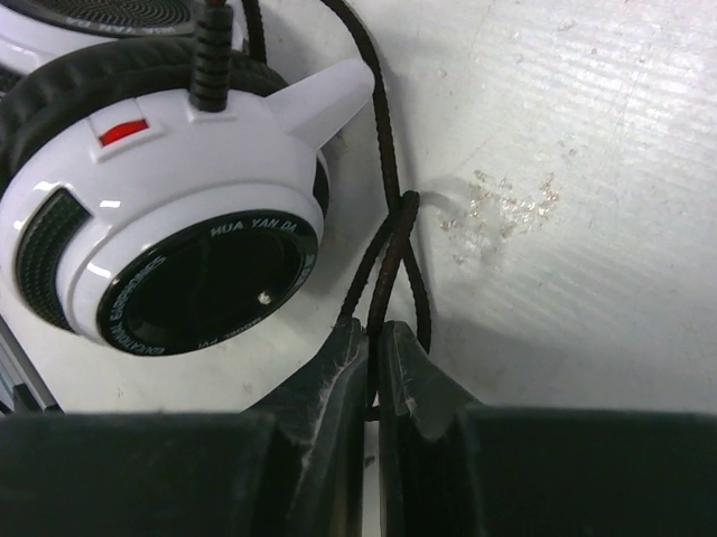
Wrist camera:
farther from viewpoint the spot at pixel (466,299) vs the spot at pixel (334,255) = The spot at pixel (334,255)
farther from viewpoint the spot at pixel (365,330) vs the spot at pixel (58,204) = The spot at pixel (365,330)
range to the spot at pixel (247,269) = 149 millimeters
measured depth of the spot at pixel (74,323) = 132 millimeters
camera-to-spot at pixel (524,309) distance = 138 millimeters
